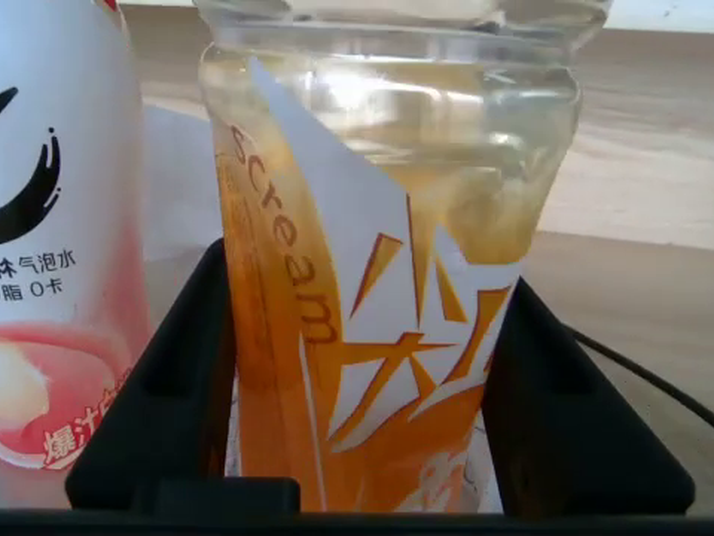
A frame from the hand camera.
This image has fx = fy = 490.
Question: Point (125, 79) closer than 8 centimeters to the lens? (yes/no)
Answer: No

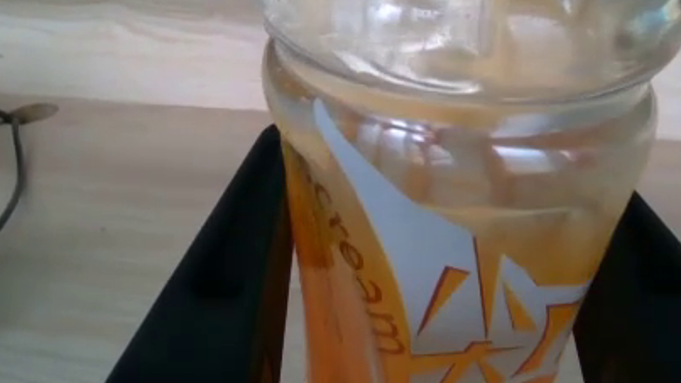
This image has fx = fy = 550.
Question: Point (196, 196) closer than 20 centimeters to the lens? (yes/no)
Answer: No

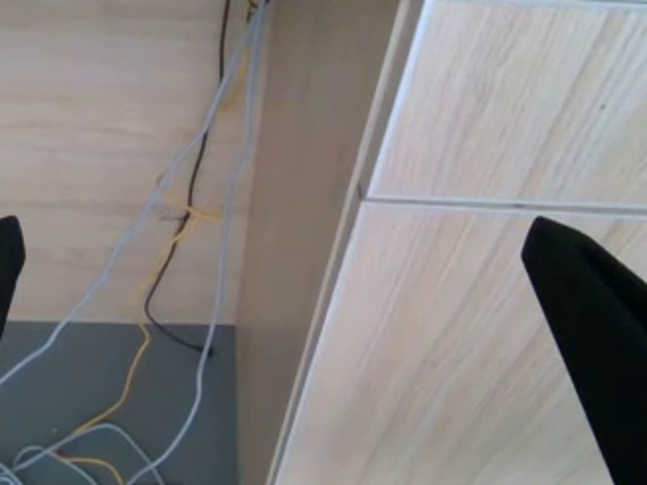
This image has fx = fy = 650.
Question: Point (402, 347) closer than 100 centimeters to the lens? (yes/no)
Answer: Yes

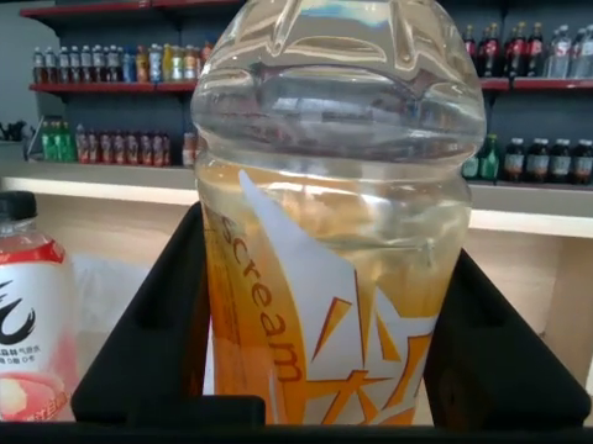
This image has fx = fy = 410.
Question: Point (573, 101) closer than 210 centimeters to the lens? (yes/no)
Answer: Yes

